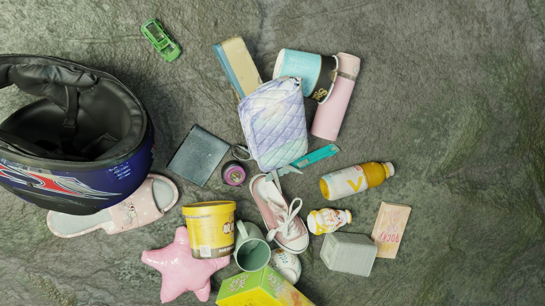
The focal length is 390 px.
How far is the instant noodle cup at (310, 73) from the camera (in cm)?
85.6
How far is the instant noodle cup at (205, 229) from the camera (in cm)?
86.5
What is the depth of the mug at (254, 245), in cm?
91.9
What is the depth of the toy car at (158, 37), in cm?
78.9
